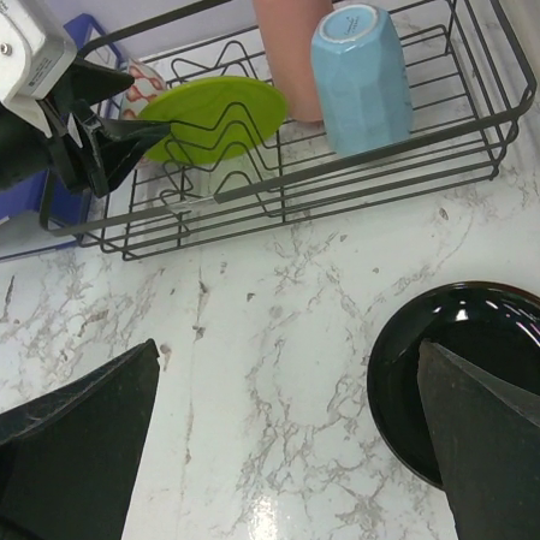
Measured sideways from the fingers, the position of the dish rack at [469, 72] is 0.18 m right.
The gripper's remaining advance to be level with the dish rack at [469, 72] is 0.39 m.
